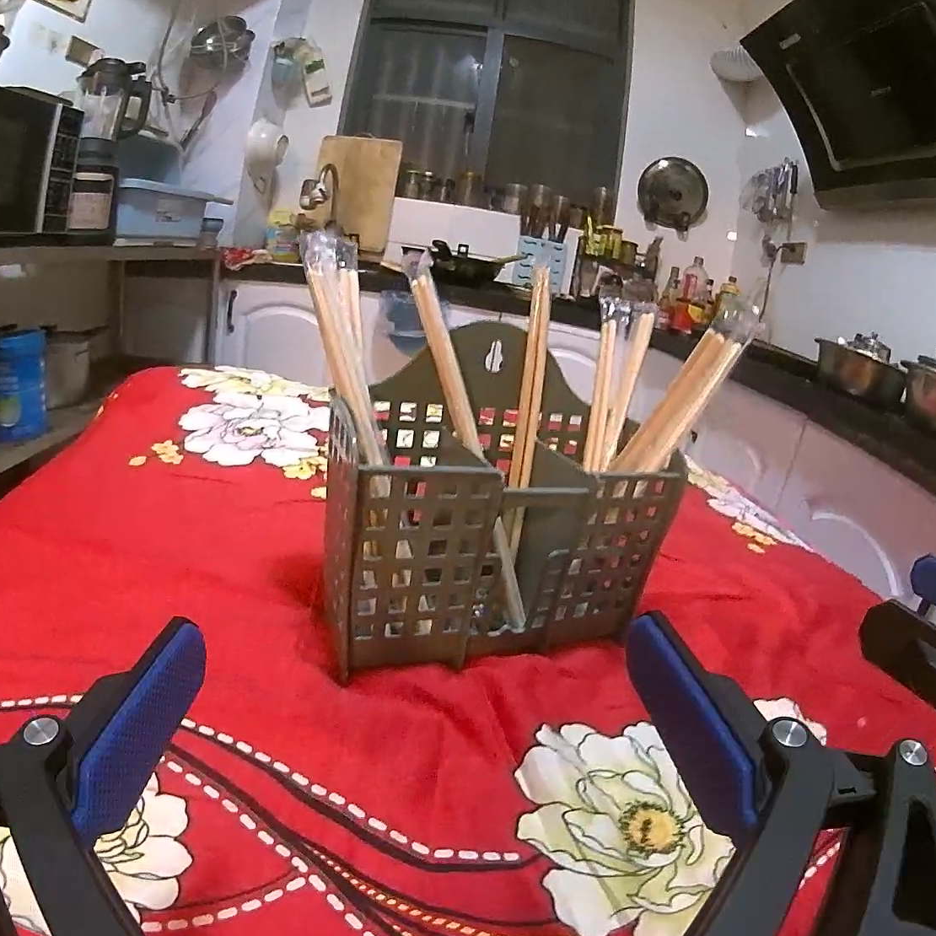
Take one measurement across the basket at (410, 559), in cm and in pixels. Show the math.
Real size ~ 17.4 cm
Edges: (477, 323), (519, 652)
Size in the image = sqrt((519 - 477)**2 + (652 - 323)**2) = 332 px
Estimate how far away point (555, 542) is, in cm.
24.3
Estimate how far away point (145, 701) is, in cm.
8.0
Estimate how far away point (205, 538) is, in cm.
31.9
